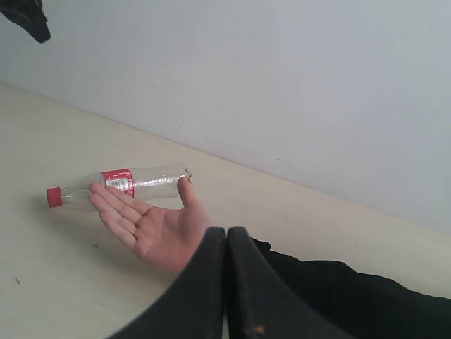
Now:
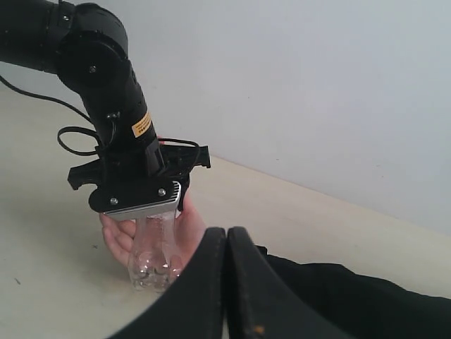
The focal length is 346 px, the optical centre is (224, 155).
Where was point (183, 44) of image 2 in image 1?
[183, 43]
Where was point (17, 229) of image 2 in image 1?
[18, 229]
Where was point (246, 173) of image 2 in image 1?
[247, 172]
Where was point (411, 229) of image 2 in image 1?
[412, 228]
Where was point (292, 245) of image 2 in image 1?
[292, 243]
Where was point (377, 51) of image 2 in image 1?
[377, 50]
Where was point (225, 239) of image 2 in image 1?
on the gripper
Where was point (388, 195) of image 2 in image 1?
[388, 193]
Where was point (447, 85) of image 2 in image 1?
[447, 83]
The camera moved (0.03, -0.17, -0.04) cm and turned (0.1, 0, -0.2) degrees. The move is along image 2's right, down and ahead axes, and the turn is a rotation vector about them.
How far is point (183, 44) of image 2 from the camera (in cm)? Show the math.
Match in image 1: (183, 43)
Lens distortion: small
Corrected for the turn = (183, 43) rotated by (-0.1, 0, 0.2) degrees = (183, 44)
Disparity in x = 183 - 183 = 0 px, too small to triangulate
Estimated depth ≈ 75.3 cm
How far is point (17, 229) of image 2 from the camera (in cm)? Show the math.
Match in image 1: (18, 229)
Lens distortion: small
Corrected for the turn = (18, 229) rotated by (-0.1, 0, 0.2) degrees = (18, 229)
Disparity in x = 18 - 17 = 1 px, too small to triangulate
Estimated depth ≈ 52.5 cm
